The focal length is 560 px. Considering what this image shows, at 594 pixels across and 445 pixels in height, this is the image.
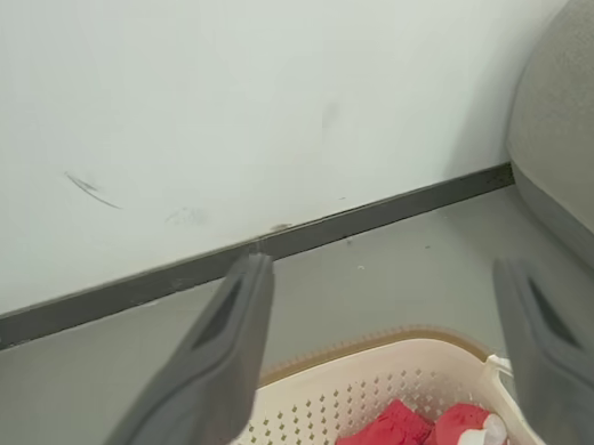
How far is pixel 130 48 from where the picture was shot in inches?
21.01

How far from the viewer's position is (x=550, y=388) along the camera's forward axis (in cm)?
7.8

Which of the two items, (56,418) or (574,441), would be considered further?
(56,418)

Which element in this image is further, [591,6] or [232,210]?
[232,210]

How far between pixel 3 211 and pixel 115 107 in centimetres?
15.2

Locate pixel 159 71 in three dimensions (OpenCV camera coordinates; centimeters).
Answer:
(-12.8, -14.4, 55.6)

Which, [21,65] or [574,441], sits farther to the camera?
[21,65]

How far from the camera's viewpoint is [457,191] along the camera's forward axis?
2.662ft

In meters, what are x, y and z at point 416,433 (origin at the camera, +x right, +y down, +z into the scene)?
(0.101, 0.178, 0.472)

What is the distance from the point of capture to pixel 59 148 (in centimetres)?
57.4

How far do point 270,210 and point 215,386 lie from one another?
639mm

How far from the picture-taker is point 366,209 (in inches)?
30.51

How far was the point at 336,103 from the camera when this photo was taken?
25.57 inches

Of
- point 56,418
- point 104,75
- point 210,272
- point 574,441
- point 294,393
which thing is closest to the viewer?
point 574,441

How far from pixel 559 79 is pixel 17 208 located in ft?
1.93

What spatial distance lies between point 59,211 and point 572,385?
61.2cm

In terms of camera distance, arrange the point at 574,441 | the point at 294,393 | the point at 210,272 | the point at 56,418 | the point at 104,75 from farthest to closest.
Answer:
1. the point at 210,272
2. the point at 56,418
3. the point at 104,75
4. the point at 294,393
5. the point at 574,441

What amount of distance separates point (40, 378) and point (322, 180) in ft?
1.25

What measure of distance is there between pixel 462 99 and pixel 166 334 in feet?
1.53

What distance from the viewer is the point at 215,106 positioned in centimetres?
60.1

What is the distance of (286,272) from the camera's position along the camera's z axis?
0.75 metres

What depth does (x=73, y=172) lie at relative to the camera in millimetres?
597

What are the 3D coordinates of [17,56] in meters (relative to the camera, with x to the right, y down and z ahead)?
(-0.232, -0.141, 0.508)
